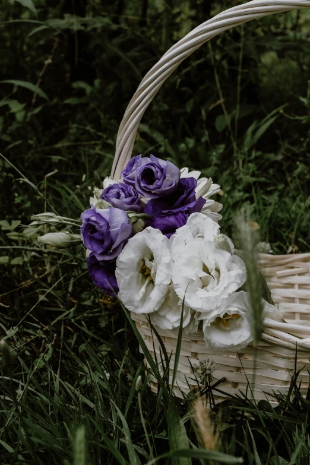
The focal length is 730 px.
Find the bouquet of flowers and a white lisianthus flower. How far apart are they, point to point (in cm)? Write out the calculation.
Bouquet of flowers: pixel (168, 251), depth ≈ 60.7 cm
White lisianthus flower: pixel (144, 271), depth ≈ 63.6 cm
Difference in the image plane ≈ 2.7 cm
Depth difference = 63.6 − 60.7 = 2.9 cm
Straight-line distance = √(difference in the image plane² + depth difference²) = √(2.7² + 2.9²) = 4.0 cm
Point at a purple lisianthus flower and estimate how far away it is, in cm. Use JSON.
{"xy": [174, 207], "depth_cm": 64.7}
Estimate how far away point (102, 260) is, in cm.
63.1
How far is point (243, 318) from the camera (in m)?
0.584
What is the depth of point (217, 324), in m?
0.596
